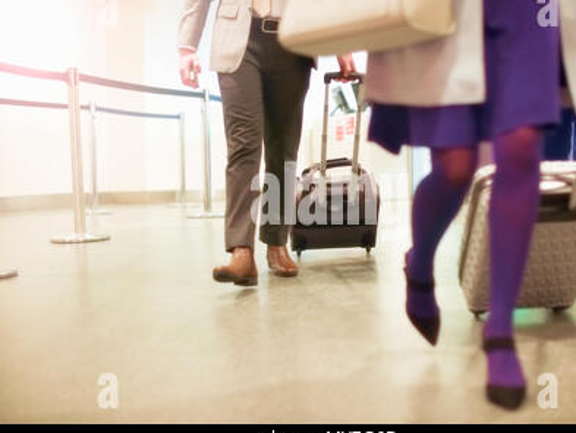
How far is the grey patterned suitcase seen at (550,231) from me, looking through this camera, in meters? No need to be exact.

About 2.54 meters.

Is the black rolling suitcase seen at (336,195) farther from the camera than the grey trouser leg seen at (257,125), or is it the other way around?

The black rolling suitcase.

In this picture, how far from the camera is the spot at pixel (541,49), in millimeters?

About 2050 millimeters.

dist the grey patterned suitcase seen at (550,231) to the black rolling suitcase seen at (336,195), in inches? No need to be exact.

About 54 inches.

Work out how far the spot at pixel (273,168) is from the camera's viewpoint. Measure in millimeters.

About 3381 millimeters.

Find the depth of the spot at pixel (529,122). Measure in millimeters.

About 2005 millimeters.

